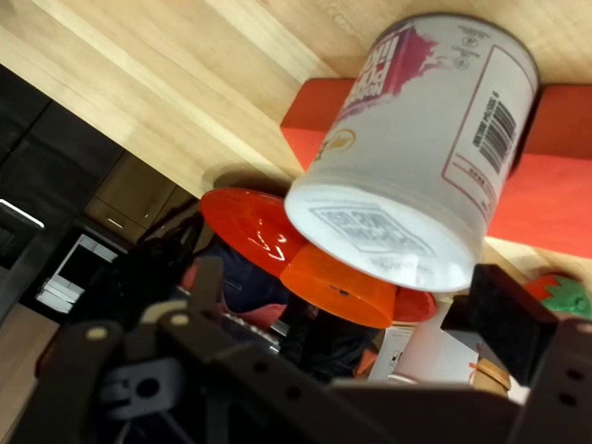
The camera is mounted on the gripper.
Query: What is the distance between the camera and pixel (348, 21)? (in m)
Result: 0.219 m
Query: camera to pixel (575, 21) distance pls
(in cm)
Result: 17.3 cm
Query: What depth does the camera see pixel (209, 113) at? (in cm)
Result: 36.6 cm
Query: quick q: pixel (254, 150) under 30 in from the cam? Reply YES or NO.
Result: YES
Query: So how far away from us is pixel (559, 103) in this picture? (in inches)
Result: 7.5 in
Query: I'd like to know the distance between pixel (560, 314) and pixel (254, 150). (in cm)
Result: 25.4 cm
